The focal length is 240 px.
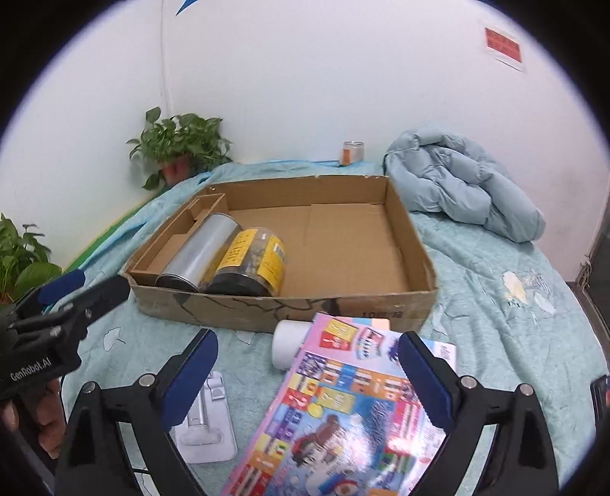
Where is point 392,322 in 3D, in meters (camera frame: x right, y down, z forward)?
(0.098, 0.066, 0.249)

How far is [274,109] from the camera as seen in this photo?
0.836 metres

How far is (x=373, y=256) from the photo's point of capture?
37.7 cm

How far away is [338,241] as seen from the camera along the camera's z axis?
1.386 feet

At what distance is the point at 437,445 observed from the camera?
102 mm

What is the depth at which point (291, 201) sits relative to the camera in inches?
21.43

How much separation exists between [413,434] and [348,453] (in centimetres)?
4.5

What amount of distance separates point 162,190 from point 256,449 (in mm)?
1168

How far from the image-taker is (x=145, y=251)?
344 millimetres

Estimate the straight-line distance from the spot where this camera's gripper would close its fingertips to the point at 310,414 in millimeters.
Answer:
64

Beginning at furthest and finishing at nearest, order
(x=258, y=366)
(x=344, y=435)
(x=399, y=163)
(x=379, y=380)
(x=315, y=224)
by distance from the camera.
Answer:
(x=399, y=163) → (x=315, y=224) → (x=258, y=366) → (x=379, y=380) → (x=344, y=435)

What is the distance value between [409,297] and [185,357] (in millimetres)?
211

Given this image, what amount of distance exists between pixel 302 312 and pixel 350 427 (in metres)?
0.142

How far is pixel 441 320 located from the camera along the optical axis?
0.889 ft

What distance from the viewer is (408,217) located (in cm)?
34.0

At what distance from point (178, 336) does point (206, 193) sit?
1.268 ft

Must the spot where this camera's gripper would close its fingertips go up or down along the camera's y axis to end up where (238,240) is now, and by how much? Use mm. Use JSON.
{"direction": "up", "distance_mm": 68}

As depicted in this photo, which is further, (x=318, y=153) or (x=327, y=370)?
(x=318, y=153)

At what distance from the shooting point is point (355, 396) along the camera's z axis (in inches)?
5.53

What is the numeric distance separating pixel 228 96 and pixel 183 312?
978 millimetres

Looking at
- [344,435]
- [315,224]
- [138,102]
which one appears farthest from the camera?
[138,102]

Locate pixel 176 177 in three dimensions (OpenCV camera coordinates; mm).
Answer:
(-579, -383, 872)

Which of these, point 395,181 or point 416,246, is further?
point 395,181

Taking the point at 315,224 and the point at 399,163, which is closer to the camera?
the point at 315,224

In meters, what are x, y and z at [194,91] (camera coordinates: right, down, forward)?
(-0.527, -0.811, 0.783)

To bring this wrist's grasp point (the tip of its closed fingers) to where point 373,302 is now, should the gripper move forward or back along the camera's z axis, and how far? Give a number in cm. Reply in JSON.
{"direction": "forward", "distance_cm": 10.1}

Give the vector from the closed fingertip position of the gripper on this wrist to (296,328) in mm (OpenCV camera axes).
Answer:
(-12, 29, 104)
